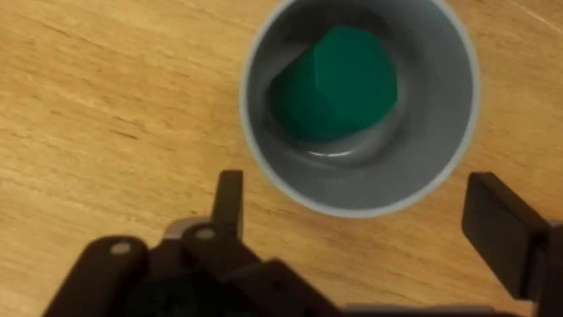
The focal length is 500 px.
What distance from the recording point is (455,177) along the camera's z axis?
25.2cm

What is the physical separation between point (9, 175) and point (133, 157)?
56 millimetres

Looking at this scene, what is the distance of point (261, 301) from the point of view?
3.54 inches

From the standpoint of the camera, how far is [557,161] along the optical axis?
0.256 metres

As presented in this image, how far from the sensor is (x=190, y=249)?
0.372 ft

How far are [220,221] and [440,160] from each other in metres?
0.099

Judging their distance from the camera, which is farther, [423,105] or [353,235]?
[353,235]

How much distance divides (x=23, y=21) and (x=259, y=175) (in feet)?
0.412

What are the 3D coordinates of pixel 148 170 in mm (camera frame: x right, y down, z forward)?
(-62, 6, 233)

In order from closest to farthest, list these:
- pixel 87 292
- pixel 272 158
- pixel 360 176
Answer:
1. pixel 87 292
2. pixel 272 158
3. pixel 360 176

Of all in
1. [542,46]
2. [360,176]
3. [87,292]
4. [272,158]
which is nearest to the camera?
[87,292]

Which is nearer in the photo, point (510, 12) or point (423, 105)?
point (423, 105)

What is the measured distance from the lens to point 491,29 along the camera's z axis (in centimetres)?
24.1

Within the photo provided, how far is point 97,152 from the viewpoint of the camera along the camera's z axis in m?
0.229

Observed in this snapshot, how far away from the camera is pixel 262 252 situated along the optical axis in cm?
24.6

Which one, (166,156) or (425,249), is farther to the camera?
(425,249)

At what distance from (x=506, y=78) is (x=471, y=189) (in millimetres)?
106

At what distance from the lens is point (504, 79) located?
246 mm

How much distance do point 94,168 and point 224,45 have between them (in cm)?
8.2

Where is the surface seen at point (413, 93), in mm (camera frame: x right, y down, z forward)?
(58, -29, 225)

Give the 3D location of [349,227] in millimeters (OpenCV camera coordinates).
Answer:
(33, 33, 249)

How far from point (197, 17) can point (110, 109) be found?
0.190ft

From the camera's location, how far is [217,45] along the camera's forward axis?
227 millimetres
